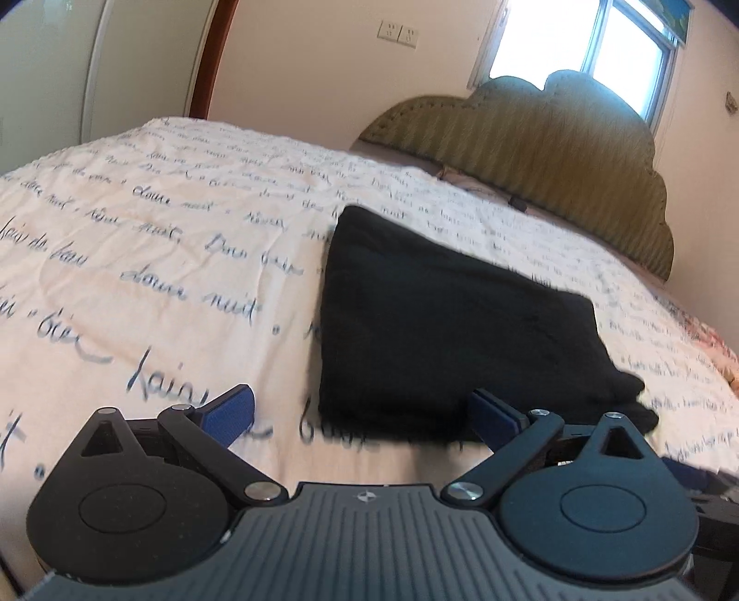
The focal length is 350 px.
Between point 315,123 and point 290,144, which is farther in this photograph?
point 315,123

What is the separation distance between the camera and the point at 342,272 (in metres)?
0.223

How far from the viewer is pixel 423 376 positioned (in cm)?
15.6

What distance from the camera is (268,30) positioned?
1.066 meters

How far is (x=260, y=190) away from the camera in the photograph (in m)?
0.342

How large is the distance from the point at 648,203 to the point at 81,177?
2324mm

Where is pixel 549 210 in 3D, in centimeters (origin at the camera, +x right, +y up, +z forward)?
(93.1, 51.4, 149.9)

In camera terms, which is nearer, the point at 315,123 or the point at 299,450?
the point at 299,450

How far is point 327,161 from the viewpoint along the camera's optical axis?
56.2cm

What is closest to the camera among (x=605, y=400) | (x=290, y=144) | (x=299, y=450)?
(x=299, y=450)

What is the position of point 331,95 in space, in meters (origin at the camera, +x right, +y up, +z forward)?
(-0.132, 0.923, 1.255)

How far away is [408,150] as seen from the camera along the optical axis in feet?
4.457

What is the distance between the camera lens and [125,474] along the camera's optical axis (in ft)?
0.183

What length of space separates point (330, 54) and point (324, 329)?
1464mm

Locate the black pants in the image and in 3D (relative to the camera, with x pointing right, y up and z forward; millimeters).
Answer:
[444,333], at (47, -11, 195)

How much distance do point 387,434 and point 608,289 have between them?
0.574 metres

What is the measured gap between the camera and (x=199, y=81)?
1.124 m

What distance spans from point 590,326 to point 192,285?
0.320m
